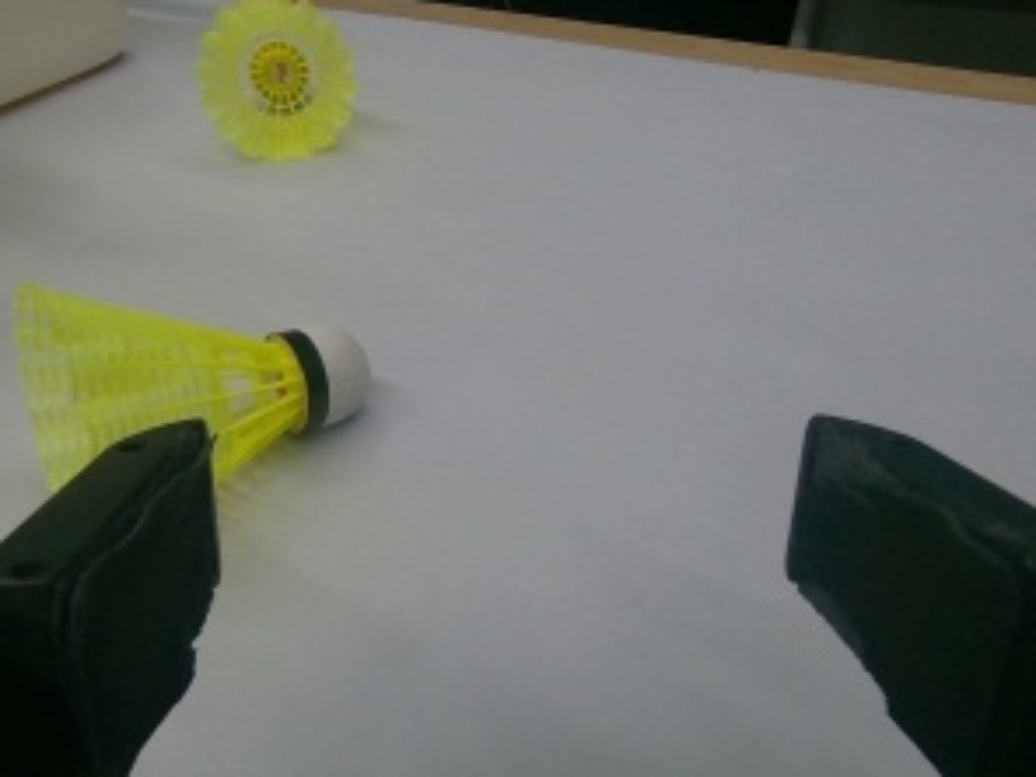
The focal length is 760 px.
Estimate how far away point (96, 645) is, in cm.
6.6
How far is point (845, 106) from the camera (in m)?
0.354
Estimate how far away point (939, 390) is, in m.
0.212
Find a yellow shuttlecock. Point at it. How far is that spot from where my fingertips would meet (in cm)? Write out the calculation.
Where the fingertips would meet: pixel (499, 453), depth ≈ 11.2 cm
Yellow shuttlecock: pixel (278, 85), depth ≈ 31.9 cm
Ahead = object depth - fingertip depth = 31.9 - 11.2 = 20.7 cm
Right of the fingertips ≈ -7.7 cm
Down from the fingertips ≈ -14.3 cm
Distance = √(ahead² + right² + down²) = √(20.7² + (-7.7)² + (-14.3)²) = 26.3 cm
